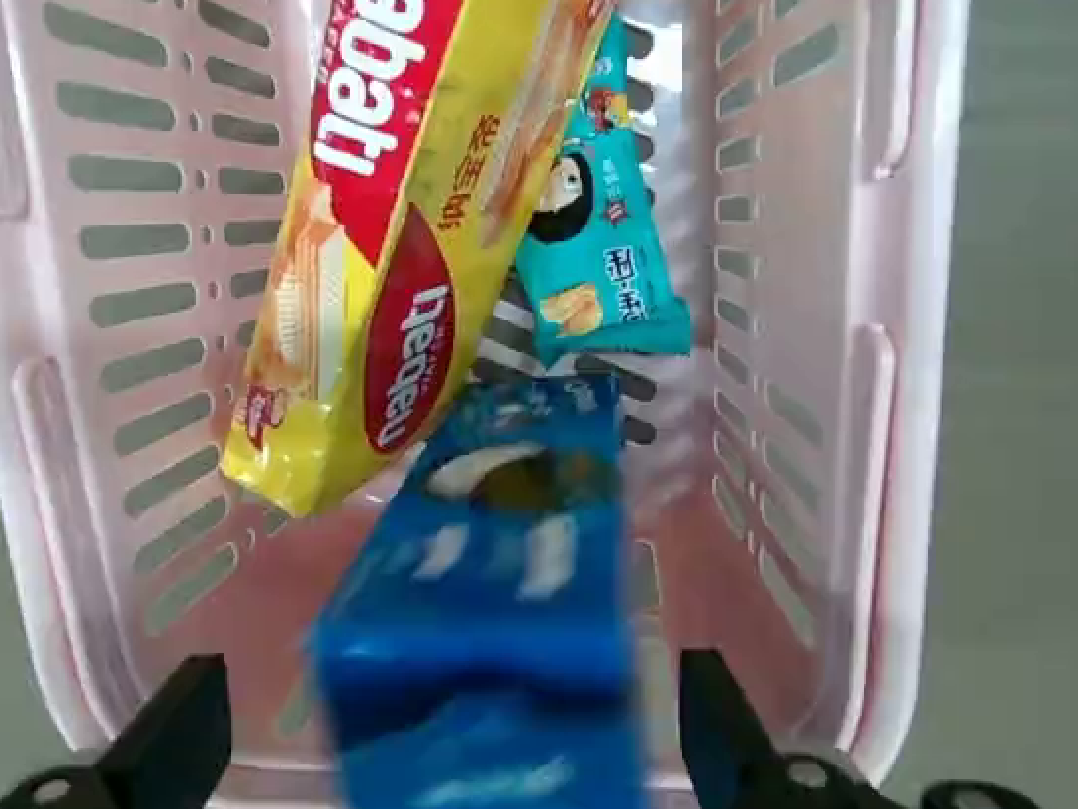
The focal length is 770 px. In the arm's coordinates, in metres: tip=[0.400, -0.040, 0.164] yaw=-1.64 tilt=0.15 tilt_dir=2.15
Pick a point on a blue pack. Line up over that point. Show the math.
Blue pack: pixel (471, 641)
Where the gripper would land: (460, 655)
Error right in the image ~ 0.005 m
Error up in the image ~ 0.014 m
Image right, in the arm's axes = (cos(yaw), sin(yaw)) = (cos(-1.64), sin(-1.64)) = (-0.069, -0.998)
Image up, in the arm's axes = (-sin(yaw), cos(yaw)) = (0.998, -0.069)
Move = error right * image right + error up * image up = 0.005 * (-0.069, -0.998) + 0.014 * (0.998, -0.069) = (0.014, -0.006) m
New position = tip + move = (0.400, -0.040) + (0.014, -0.006) = (0.414, -0.046) m
Distance to move = sqrt(0.014**2 + (-0.006)**2) = 0.015 m
Lined up to begin with (within 0.02 m)? 0.015 < 0.02, so yes
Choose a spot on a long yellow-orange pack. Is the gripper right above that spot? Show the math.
Long yellow-orange pack: pixel (467, 18)
Where the gripper would land: (460, 655)
Error right in the image ~ -0.003 m
Error up in the image ~ 0.130 m
Image right, in the arm's axes = (cos(yaw), sin(yaw)) = (cos(-1.64), sin(-1.64)) = (-0.069, -0.998)
Image up, in the arm's axes = (-sin(yaw), cos(yaw)) = (0.998, -0.069)
Move = error right * image right + error up * image up = -0.003 * (-0.069, -0.998) + 0.130 * (0.998, -0.069) = (0.130, -0.006) m
New position = tip + move = (0.400, -0.040) + (0.130, -0.006) = (0.530, -0.046) m
Distance to move = sqrt(0.130**2 + (-0.006)**2) = 0.130 m
Lined up (within 0.02 m)? 0.130 >= 0.02, so no
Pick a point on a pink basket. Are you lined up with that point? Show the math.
Pink basket: pixel (111, 58)
Where the gripper would land: (460, 655)
Error right in the image ~ -0.096 m
Error up in the image ~ 0.129 m
Image right, in the arm's axes = (cos(yaw), sin(yaw)) = (cos(-1.64), sin(-1.64)) = (-0.069, -0.998)
Image up, in the arm's axes = (-sin(yaw), cos(yaw)) = (0.998, -0.069)
Move = error right * image right + error up * image up = -0.096 * (-0.069, -0.998) + 0.129 * (0.998, -0.069) = (0.135, 0.087) m
New position = tip + move = (0.400, -0.040) + (0.135, 0.087) = (0.535, 0.047) m
Distance to move = sqrt(0.135**2 + 0.087**2) = 0.161 m
Lined up (within 0.02 m)? 0.161 >= 0.02, so no
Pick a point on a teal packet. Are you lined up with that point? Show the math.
Teal packet: pixel (590, 256)
Where the gripper would land: (460, 655)
Error right in the image ~ 0.024 m
Error up in the image ~ 0.076 m
Image right, in the arm's axes = (cos(yaw), sin(yaw)) = (cos(-1.64), sin(-1.64)) = (-0.069, -0.998)
Image up, in the arm's axes = (-sin(yaw), cos(yaw)) = (0.998, -0.069)
Move = error right * image right + error up * image up = 0.024 * (-0.069, -0.998) + 0.076 * (0.998, -0.069) = (0.074, -0.029) m
New position = tip + move = (0.400, -0.040) + (0.074, -0.029) = (0.474, -0.069) m
Distance to move = sqrt(0.074**2 + (-0.029)**2) = 0.079 m
Lined up (within 0.02 m)? 0.079 >= 0.02, so no
